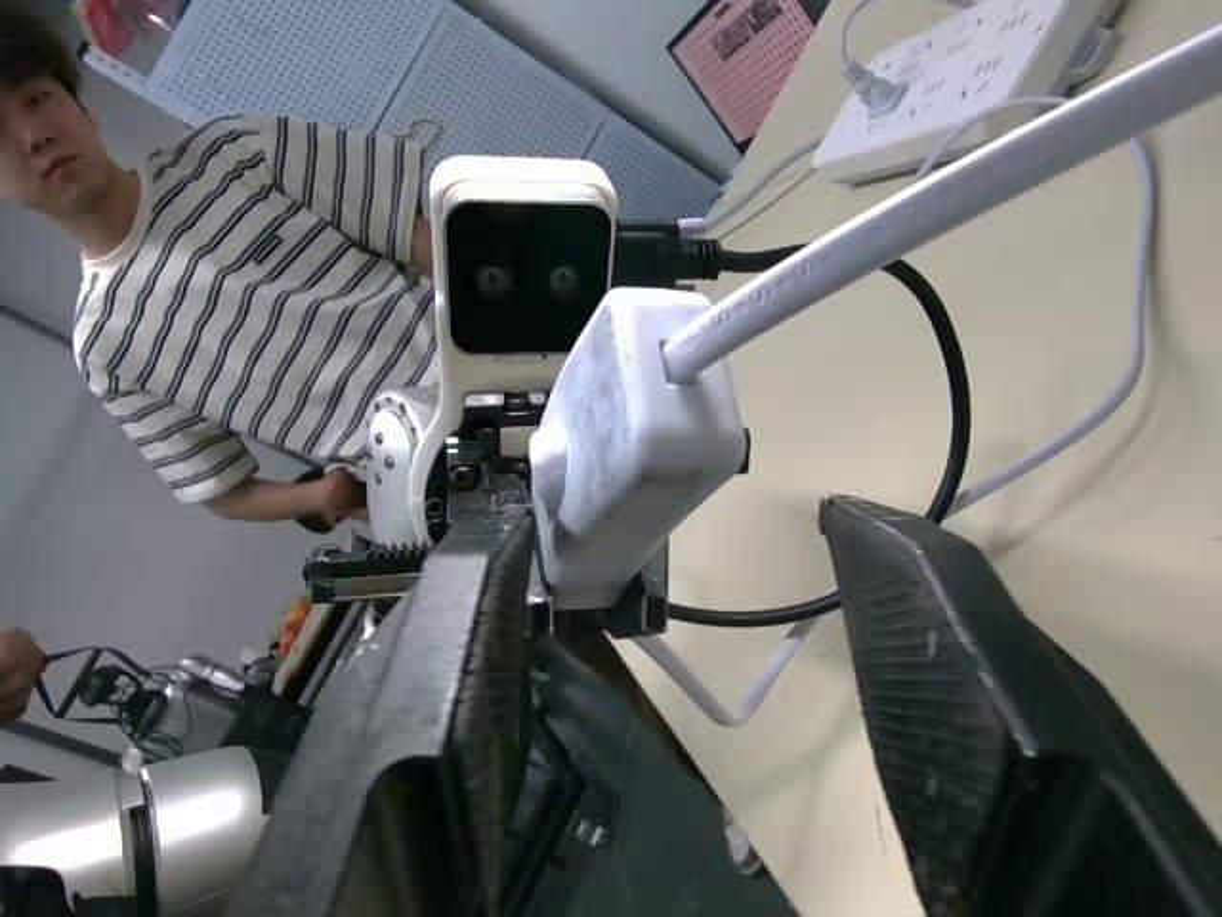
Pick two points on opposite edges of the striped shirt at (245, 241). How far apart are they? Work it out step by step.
Real size ≈ 43.0 cm
Opposite edges: (234, 121), (264, 441)
Size in pixels = sqrt((264 - 234)^2 + (441 - 121)^2) = 321 px
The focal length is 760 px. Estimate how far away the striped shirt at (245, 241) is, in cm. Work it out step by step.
Depth = focal length * real size / size in pixels = 760 * 43.0 / 321 = 101.8 cm
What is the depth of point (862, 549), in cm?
8.8
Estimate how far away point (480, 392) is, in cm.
20.1
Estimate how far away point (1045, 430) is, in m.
0.282
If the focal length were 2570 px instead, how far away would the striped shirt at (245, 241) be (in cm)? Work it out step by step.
Depth = focal length * real size / size in pixels = 2570 * 43.0 / 321 = 344.3 cm
